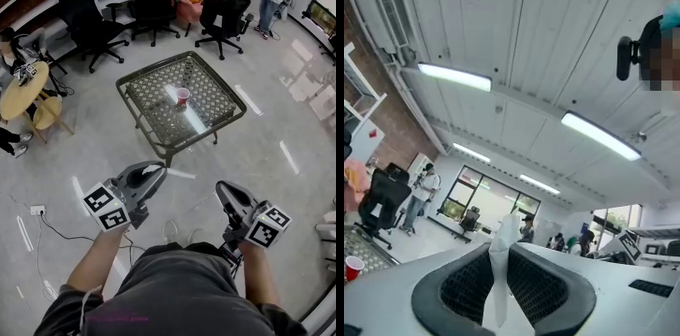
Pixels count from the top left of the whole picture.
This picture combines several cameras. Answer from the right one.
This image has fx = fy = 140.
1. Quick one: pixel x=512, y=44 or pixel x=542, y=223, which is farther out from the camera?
pixel x=542, y=223
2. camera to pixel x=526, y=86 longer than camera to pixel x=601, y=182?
no
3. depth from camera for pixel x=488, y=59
5.4ft
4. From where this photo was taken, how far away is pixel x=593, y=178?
10.5ft
